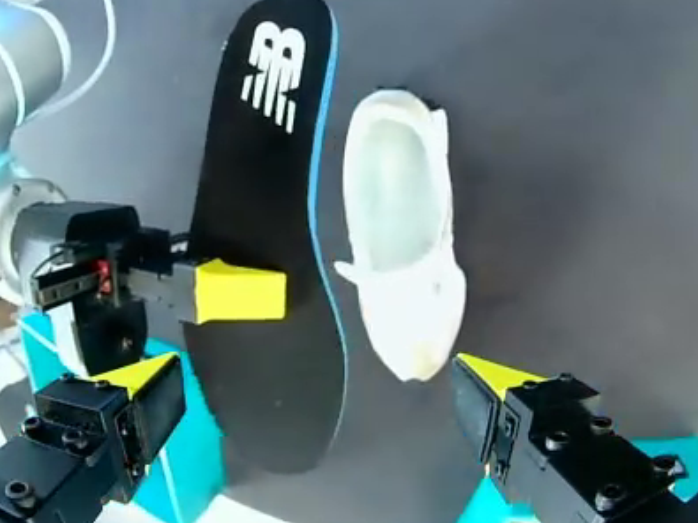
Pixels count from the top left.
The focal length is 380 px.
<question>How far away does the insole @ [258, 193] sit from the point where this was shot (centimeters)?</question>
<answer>Roughly 16.2 cm from the viewpoint.</answer>
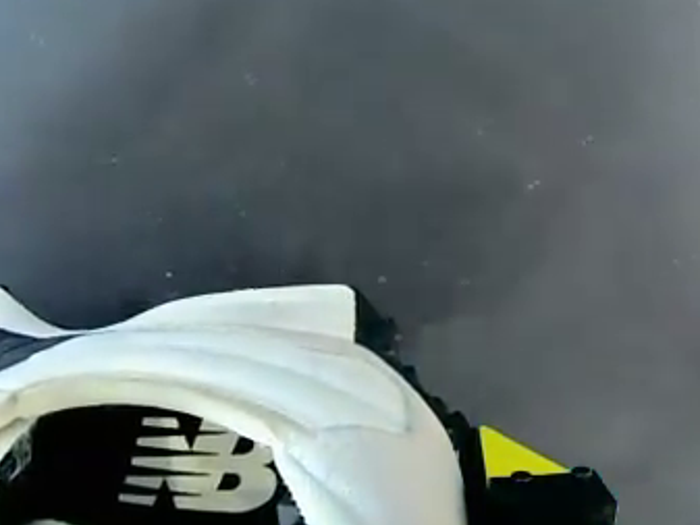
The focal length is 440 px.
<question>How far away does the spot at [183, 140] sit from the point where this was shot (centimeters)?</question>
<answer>Roughly 18.1 cm from the viewpoint.</answer>
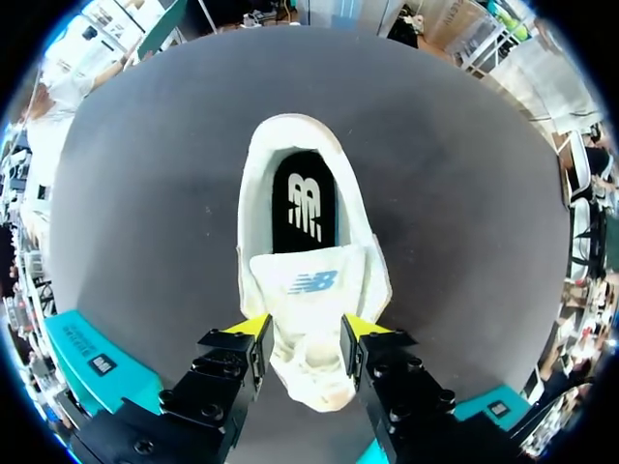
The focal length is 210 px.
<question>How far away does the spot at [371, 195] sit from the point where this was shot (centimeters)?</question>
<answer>Roughly 21.4 cm from the viewpoint.</answer>
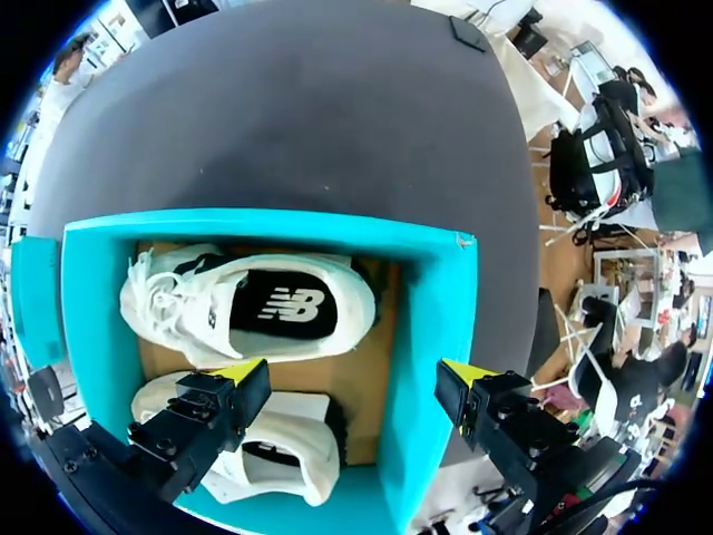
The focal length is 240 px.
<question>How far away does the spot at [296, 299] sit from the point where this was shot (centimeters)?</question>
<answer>Roughly 20.1 cm from the viewpoint.</answer>
